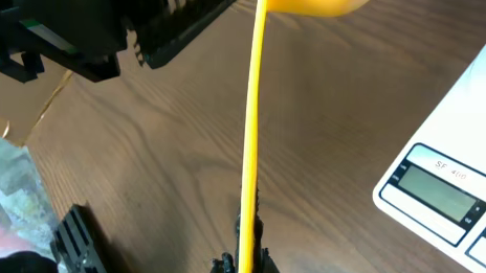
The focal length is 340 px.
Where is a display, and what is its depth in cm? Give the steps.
Pixel: (442, 197)
Endpoints: (429, 205), (443, 182)
Size in the image = sqrt((443 - 429)**2 + (205 - 182)**2) = 27 px
Real size ~ 2.1 cm
Distance from the camera = focal length * real size / size in the image = 340 * 2.1 / 27 = 26.4 cm
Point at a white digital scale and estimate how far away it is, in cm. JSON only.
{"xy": [475, 186], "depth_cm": 24.3}
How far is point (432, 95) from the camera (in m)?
0.30
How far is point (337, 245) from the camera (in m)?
0.30
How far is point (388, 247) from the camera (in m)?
0.28
